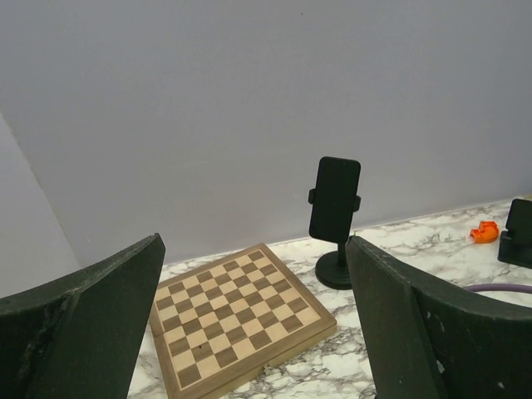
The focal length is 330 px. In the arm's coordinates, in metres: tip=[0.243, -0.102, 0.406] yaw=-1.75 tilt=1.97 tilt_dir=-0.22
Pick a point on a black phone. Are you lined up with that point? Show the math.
Black phone: at (333, 199)
Going straight down, the gripper lands: below the picture
Gap right in the picture: about 0.097 m
Gap up in the picture: about 0.373 m
Picture right, in the arm's axes = (cos(yaw), sin(yaw)) = (cos(-1.75), sin(-1.75)) = (-0.178, -0.984)
Picture up, in the arm's axes = (-sin(yaw), cos(yaw)) = (0.984, -0.178)
Move = gap right * picture right + gap up * picture up = 0.097 * (-0.178, -0.984) + 0.373 * (0.984, -0.178) = (0.350, -0.162) m
New position = tip + move = (0.243, -0.102) + (0.350, -0.162) = (0.593, -0.264) m
Distance to move = sqrt(0.350^2 + (-0.162)^2) = 0.386 m
Lined up (within 0.02 m)? 0.386 >= 0.02, so no
